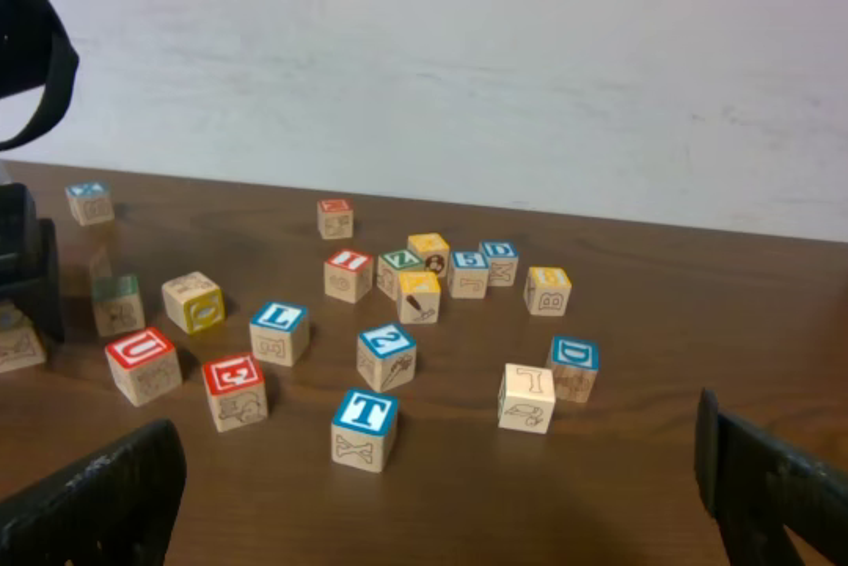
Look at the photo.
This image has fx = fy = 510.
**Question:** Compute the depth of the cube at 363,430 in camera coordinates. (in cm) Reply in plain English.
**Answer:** The camera is 27.2 centimetres from the cube at 363,430.

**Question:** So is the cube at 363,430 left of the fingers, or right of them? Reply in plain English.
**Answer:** For the cube at 363,430, it's left.

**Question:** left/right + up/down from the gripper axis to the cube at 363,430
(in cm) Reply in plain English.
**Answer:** Aligning the claw with the cube at 363,430 in the tool frame takes 4.0 centimetres left and 11.4 centimetres down.

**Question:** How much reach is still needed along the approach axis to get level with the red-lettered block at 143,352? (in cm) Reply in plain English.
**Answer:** Roughly 18.6 centimetres ahead of the tips.

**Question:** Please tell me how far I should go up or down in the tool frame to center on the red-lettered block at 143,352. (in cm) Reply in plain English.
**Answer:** The gripper's vertical error to the red-lettered block at 143,352, expressed in its own frame, is 9.5 centimetres down.

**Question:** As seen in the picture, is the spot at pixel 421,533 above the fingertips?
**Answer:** No.

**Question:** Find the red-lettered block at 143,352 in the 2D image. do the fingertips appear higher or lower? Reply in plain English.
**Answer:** The fingertips are lower in the 2D image.

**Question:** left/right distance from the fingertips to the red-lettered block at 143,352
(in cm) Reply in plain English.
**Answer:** 17.7 centimetres left, more or less.

